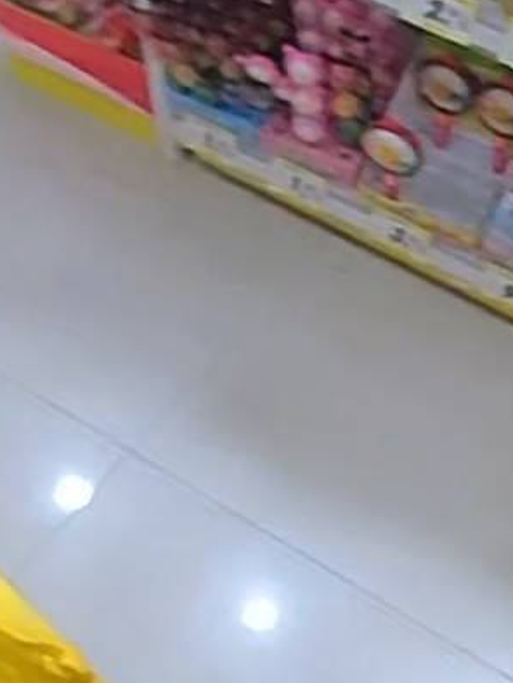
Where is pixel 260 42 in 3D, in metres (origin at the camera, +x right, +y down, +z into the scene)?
(0.008, -0.429, 1.814)

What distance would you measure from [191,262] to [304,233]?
223 mm

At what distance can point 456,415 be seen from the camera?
1.716 m

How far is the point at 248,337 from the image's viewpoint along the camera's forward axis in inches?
70.68

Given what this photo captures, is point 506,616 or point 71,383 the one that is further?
point 71,383

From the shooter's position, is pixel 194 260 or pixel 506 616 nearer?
pixel 506 616

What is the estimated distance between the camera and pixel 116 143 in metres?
2.077

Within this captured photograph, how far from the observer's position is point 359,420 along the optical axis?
1714 millimetres

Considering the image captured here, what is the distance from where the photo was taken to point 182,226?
1917mm

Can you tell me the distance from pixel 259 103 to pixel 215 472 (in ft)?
1.742

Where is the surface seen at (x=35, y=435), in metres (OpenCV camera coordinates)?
(-0.303, 0.132, 1.765)

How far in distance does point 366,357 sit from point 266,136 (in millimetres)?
357

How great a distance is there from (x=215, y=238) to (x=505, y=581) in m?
0.692

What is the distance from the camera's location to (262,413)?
1724 mm

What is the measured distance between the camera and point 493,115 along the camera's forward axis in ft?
5.854

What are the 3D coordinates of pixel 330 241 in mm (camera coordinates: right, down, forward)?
(117, -156, 1964)

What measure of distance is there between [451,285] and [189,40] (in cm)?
51.2

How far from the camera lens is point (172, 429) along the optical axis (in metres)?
1.721

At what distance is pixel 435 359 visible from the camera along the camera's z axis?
178.3cm
